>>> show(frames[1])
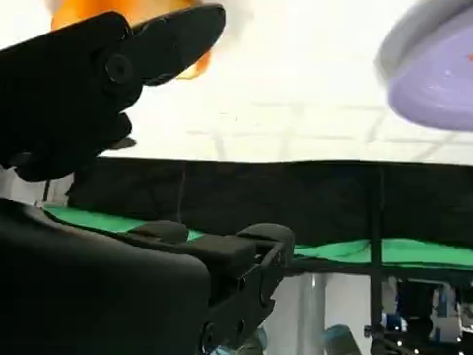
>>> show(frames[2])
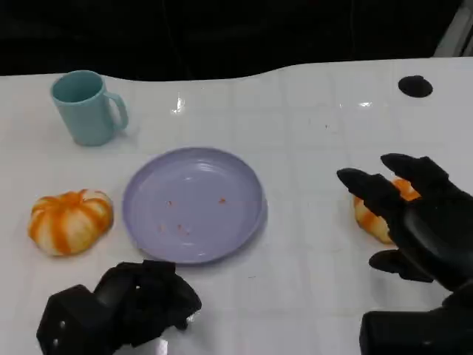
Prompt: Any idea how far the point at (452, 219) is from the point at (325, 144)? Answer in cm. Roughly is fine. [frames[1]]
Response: 54 centimetres

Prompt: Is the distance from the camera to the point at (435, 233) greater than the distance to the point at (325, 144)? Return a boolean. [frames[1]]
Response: True

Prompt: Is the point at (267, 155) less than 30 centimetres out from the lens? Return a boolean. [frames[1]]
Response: False

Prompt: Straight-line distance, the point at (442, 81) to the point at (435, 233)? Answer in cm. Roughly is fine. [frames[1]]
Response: 66 centimetres

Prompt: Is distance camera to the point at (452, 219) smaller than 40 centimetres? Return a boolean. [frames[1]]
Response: False

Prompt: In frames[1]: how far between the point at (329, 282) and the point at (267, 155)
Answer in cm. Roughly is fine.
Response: 164 centimetres

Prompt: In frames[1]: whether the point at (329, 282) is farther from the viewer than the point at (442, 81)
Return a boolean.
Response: True

